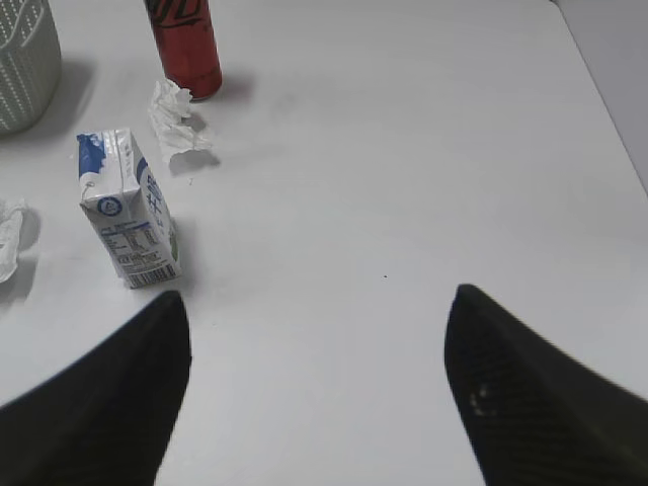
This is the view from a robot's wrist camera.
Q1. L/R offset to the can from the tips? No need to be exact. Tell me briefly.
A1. 12 centimeters left, approximately.

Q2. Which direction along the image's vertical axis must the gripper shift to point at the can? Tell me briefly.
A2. Direction: up.

